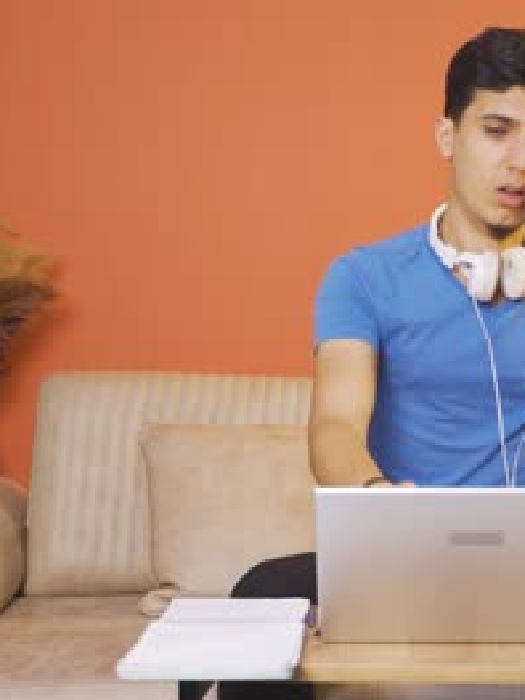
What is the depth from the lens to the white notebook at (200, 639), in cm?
129.9
